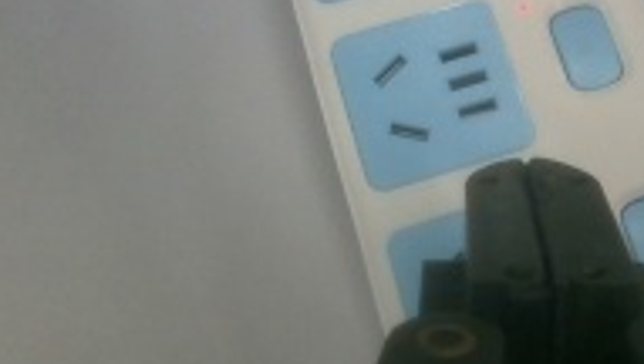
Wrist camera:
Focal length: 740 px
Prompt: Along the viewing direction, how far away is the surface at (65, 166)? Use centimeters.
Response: About 19.0 centimeters from the camera.

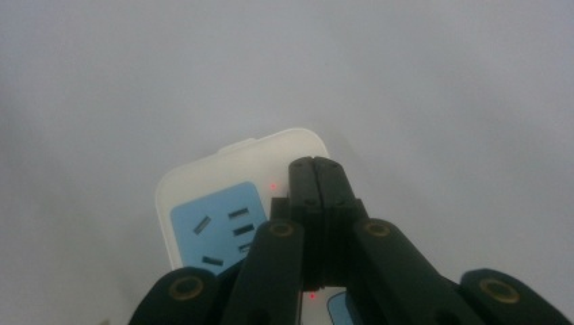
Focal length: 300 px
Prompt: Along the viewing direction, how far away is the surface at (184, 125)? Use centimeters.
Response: About 15.1 centimeters from the camera.

